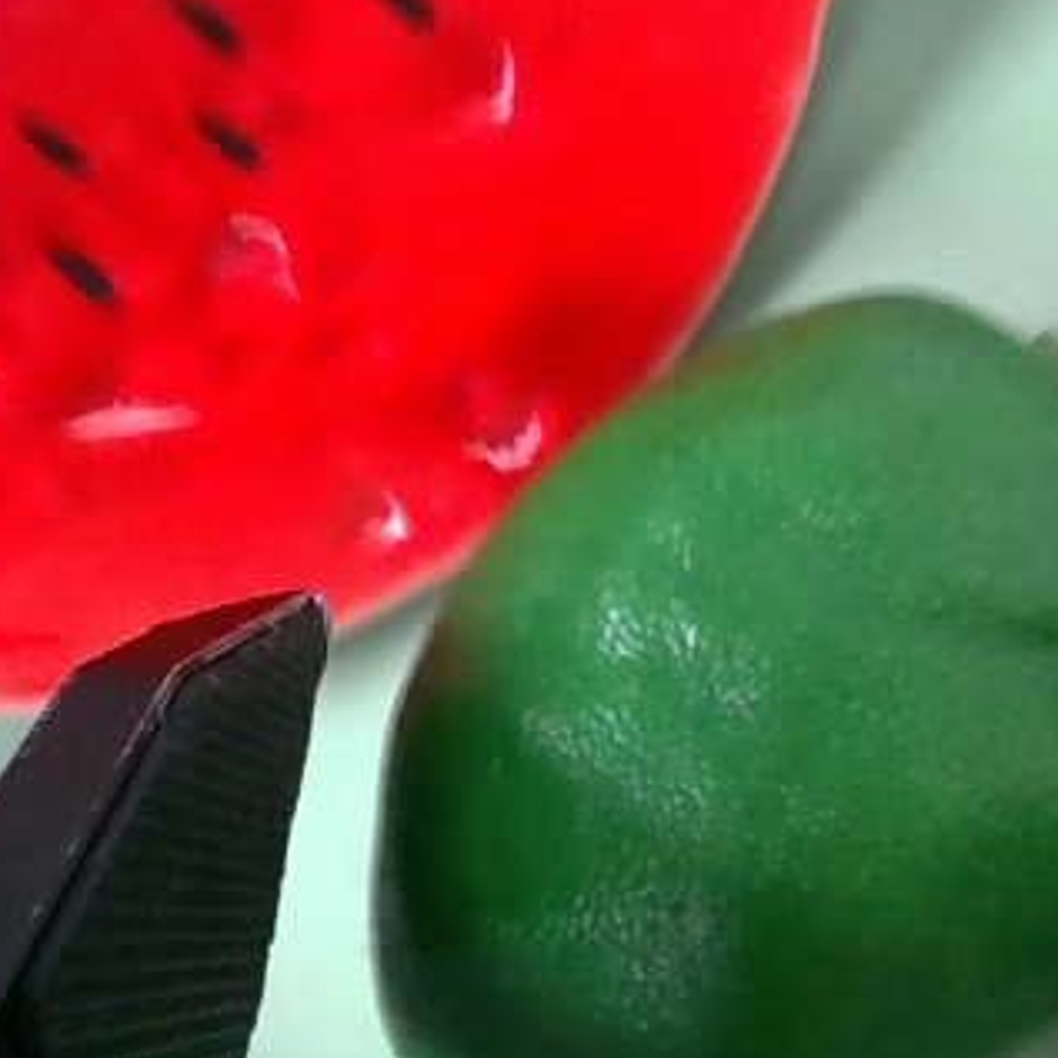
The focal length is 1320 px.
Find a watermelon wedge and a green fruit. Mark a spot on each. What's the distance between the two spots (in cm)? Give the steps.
Watermelon wedge: at (302, 115), depth ~ 11.0 cm
Green fruit: at (806, 715), depth ~ 8.0 cm
Difference across the image ~ 5.9 cm
Depth difference = 11.0 - 8.0 = 3.0 cm
Total distance = sqrt(difference across the image**2 + depth difference**2) = sqrt(5.9**2 + 3.0**2) = 6.6 cm
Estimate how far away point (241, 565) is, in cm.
13.2
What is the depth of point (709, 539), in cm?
8.4
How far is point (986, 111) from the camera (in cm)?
12.9
